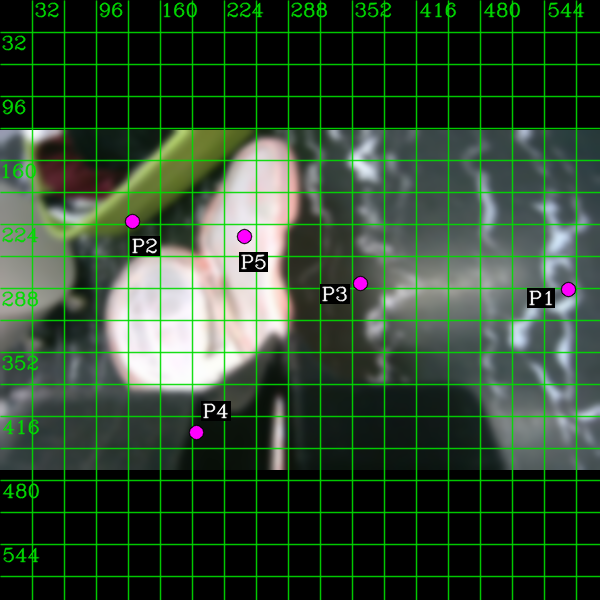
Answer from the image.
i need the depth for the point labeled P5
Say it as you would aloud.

Two hundred eighty millimetres

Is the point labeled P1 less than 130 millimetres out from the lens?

Nope

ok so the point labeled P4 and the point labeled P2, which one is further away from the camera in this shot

The point labeled P2

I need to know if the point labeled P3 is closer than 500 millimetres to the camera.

Yep

